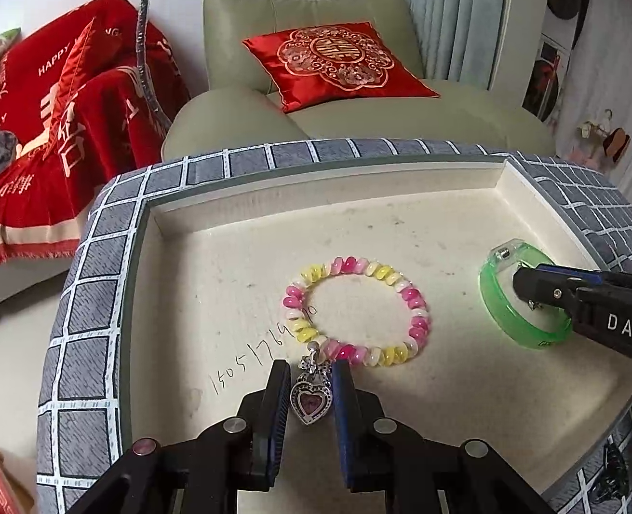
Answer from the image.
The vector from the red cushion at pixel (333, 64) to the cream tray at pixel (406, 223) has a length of 63.1 centimetres.
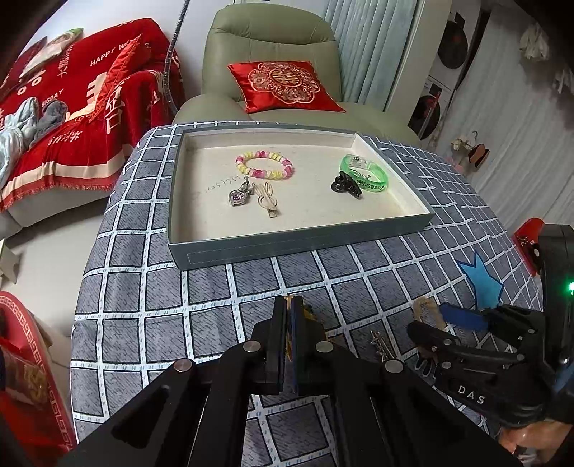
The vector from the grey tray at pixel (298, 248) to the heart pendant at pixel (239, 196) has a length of 8.4 centimetres.
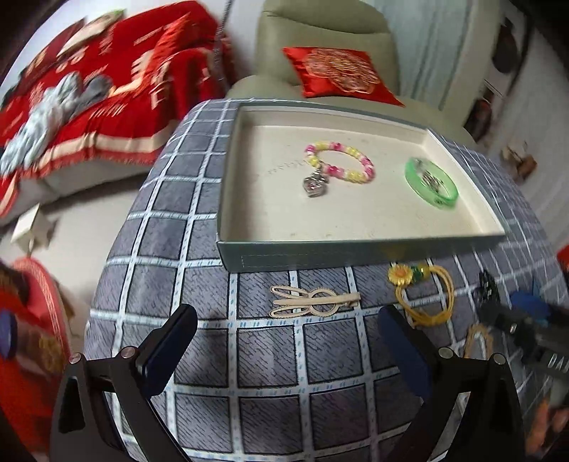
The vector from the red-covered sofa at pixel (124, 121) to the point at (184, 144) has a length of 67.9 centimetres.
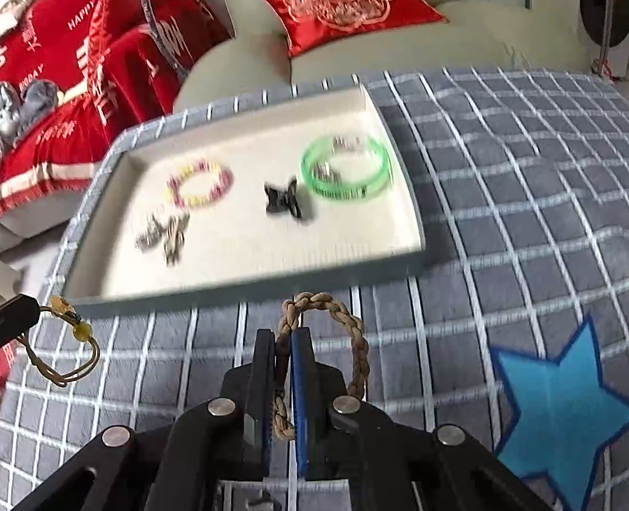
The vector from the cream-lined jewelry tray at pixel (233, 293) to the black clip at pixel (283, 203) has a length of 8.6 centimetres.
